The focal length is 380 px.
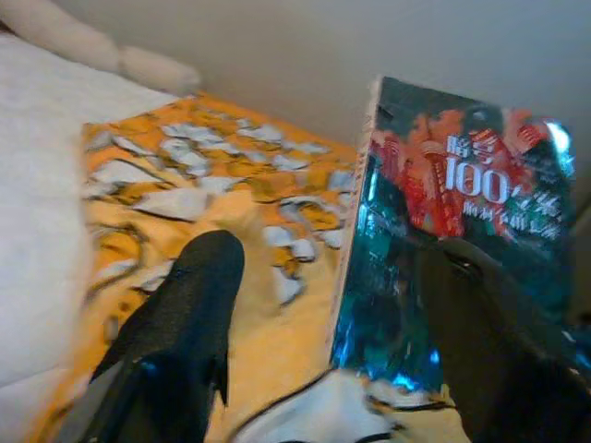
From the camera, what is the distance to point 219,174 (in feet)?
2.771

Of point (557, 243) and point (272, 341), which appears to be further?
point (272, 341)

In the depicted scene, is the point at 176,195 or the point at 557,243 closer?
the point at 557,243

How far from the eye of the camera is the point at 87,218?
0.558 m

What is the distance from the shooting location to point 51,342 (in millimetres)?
383

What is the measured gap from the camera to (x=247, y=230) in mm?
477

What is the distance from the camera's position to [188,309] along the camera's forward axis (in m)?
0.067

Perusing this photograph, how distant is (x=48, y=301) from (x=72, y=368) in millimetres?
98

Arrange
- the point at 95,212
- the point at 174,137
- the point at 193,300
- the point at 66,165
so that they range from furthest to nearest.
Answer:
the point at 174,137 > the point at 66,165 > the point at 95,212 > the point at 193,300

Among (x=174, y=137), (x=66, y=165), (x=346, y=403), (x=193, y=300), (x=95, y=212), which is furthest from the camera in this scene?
(x=174, y=137)

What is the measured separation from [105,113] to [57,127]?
0.169 m

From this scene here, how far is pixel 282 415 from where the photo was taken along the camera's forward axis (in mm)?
380

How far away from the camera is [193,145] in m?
0.944

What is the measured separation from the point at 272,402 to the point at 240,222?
8.29 inches

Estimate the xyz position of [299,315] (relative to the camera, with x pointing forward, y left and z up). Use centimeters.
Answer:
(51.5, -0.1, -12.4)

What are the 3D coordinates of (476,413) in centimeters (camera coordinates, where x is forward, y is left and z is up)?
(7.3, -3.4, -3.6)

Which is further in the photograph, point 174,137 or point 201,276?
point 174,137

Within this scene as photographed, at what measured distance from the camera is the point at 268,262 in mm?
490

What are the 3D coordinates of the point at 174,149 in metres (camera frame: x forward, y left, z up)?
(0.874, 0.289, 0.171)

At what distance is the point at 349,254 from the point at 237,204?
340 millimetres

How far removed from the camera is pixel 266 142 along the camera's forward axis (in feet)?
3.962

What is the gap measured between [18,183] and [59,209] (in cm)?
9.5

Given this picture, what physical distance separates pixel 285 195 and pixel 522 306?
80.9 cm
